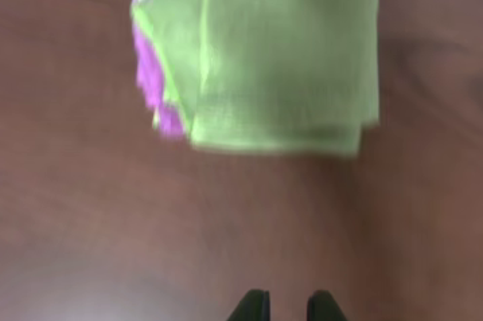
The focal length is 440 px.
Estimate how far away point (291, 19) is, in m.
0.30
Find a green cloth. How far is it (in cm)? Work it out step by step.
Position in the image: (260, 14)
Endpoints: (151, 40), (375, 49)
Size in pixels = sqrt((375 - 151)^2 + (49 - 40)^2) = 224 px
Physical size: about 16.0 cm
Distance = focal length * physical size / size in pixels = 440 * 16.0 / 224 = 31.4 cm
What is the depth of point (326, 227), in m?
0.36
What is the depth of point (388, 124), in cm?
38.8
